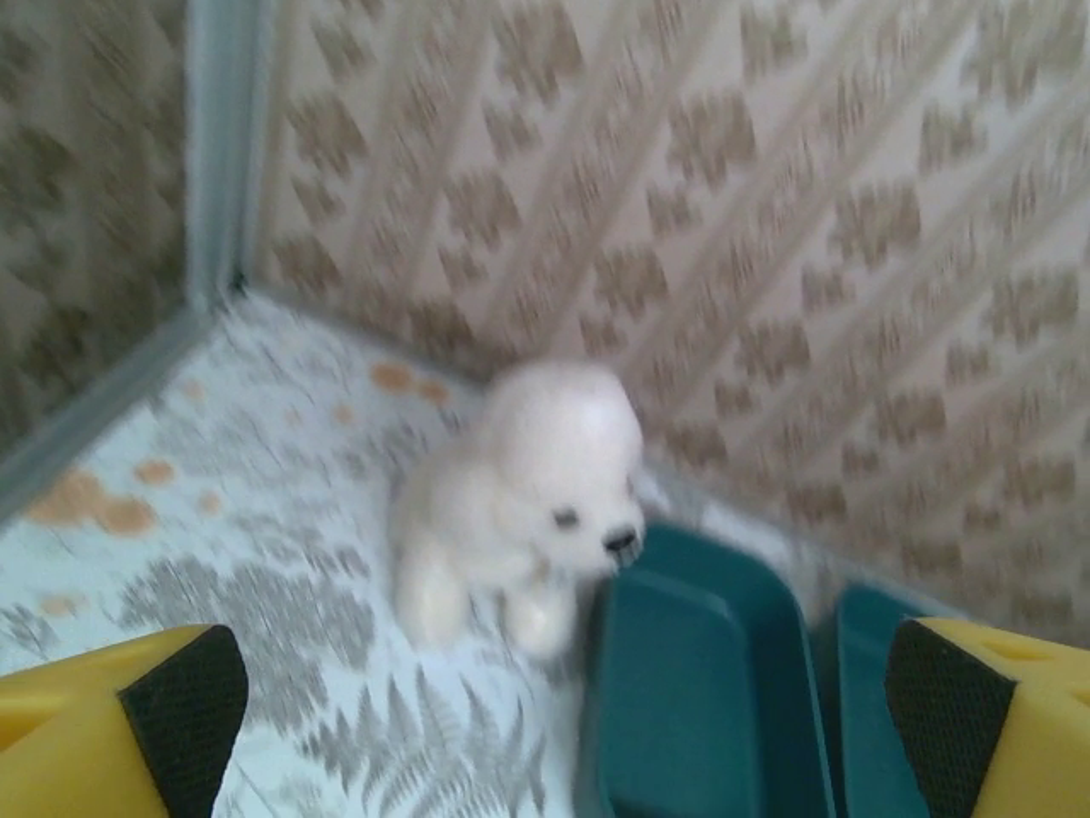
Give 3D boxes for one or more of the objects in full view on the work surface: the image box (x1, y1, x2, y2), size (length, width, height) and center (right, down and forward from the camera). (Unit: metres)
white plush dog: [392, 361, 644, 660]; [0.136, 0.077, 0.218]; [-0.019, 0.076, 0.417] m

